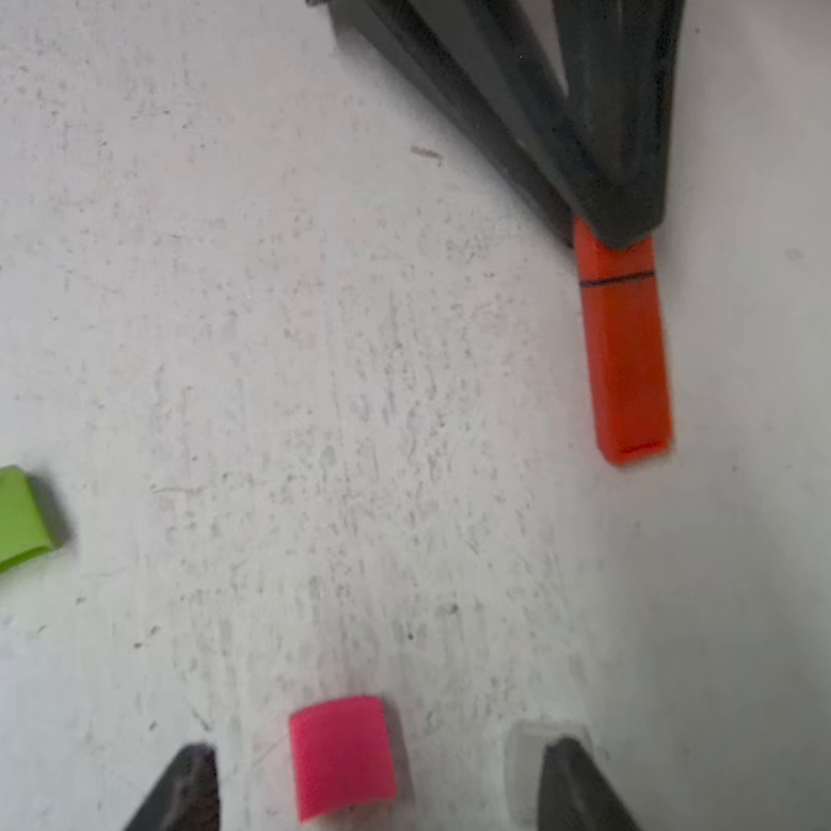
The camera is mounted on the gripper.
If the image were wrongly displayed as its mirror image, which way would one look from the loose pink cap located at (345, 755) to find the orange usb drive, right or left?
Left
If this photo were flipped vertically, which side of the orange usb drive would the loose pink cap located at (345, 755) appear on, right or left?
Left
